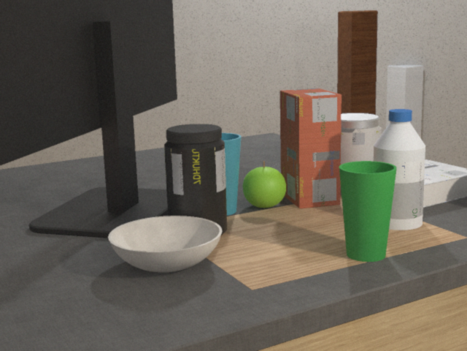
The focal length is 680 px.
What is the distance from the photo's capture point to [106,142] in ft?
3.144

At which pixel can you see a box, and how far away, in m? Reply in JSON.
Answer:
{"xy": [311, 146], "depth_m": 0.988}

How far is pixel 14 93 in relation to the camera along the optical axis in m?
0.753

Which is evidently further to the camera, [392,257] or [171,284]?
[392,257]

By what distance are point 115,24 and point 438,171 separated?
541 millimetres

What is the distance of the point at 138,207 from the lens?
3.296 ft

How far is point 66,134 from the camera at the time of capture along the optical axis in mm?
867

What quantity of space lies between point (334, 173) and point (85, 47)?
400mm

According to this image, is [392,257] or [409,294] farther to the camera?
[392,257]

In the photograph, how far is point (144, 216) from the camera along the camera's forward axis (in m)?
0.957

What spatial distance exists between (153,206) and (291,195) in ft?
0.692

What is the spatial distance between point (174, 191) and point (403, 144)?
0.301 m

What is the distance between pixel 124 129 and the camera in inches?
38.20

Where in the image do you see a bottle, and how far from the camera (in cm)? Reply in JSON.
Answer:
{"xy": [409, 170], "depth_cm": 87.9}

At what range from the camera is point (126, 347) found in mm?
604

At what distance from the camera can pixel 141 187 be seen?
3.798 feet

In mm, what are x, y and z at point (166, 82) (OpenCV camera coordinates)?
(-119, -162, 1189)

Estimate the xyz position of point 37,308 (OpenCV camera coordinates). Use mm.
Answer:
(-201, 136, 691)

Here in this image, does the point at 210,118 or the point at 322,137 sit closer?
the point at 322,137
